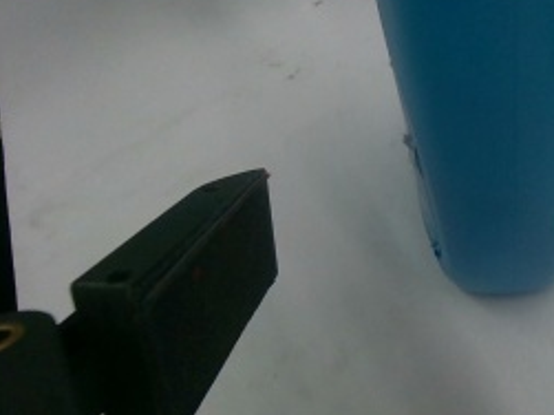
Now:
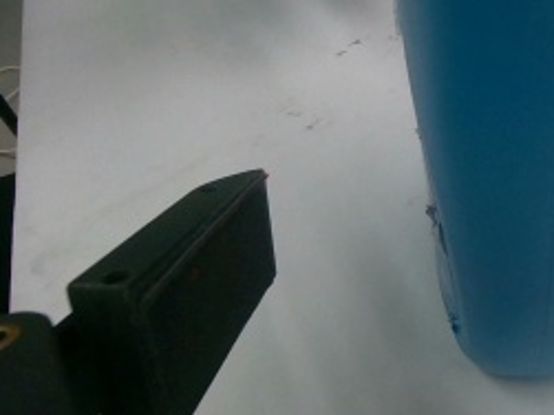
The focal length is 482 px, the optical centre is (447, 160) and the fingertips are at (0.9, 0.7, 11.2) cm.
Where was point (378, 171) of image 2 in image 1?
[361, 115]
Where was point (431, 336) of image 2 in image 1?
[417, 264]
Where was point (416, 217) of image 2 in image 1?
[399, 156]
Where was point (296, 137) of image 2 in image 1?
[279, 87]
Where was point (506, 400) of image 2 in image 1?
[486, 315]
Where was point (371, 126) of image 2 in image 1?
[352, 73]
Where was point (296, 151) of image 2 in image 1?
[280, 99]
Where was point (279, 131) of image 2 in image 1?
[260, 82]
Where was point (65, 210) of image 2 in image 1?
[55, 168]
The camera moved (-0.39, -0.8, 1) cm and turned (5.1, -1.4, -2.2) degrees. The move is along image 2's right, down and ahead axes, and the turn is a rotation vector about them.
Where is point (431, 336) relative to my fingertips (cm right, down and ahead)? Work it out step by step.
In image 1: (417, 264)
Lens distortion: small
Corrected for the turn = (417, 264) rotated by (-5.1, 1.4, 2.2) degrees = (423, 309)
Disparity in y = 309 - 336 = -27 px
Pixels from centre = 309 - 160 = 149 px
Depth = (focal length · move down - pixels from centre · move ahead) / disparity = (482 · (-0.8) - 149 · 1) / (-27) = (-385.6 - 149) / (-27) = -534.6 / (-27) = 19.8 cm
Right of the camera = (x - centre x) · depth / focal length = (431 - 447) · 19.8 / 482 = -0.7 cm
Down from the camera = (y - centre y) · depth / focal length = (336 - 160) · 19.8 / 482 = 7.2 cm
Offset = (right, down, depth) - fingertips = (-0.7, 7.2, 19.8) - (0.9, 0.7, 11.2) = (-1.6, 6.5, 8.6) cm
If I closed now, would that point be between the fingertips? no
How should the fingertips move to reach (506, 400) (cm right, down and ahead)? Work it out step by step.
In image 1: (486, 315)
Lens distortion: small
Corrected for the turn = (486, 315) rotated by (-5.1, 1.4, 2.2) degrees = (492, 366)
Disparity in y = 366 - 400 = -34 px
Pixels from centre = 366 - 160 = 206 px
Depth = (focal length · move down - pixels from centre · move ahead) / disparity = (482 · (-0.8) - 206 · 1) / (-34) = (-385.6 - 206) / (-34) = -591.6 / (-34) = 17.4 cm
Right of the camera = (x - centre x) · depth / focal length = (506 - 447) · 17.4 / 482 = 2.1 cm
Down from the camera = (y - centre y) · depth / focal length = (400 - 160) · 17.4 / 482 = 8.7 cm
Offset = (right, down, depth) - fingertips = (2.1, 8.7, 17.4) - (0.9, 0.7, 11.2) = (1.2, 8.0, 6.2) cm
If I closed now, would that point be between the fingertips? no
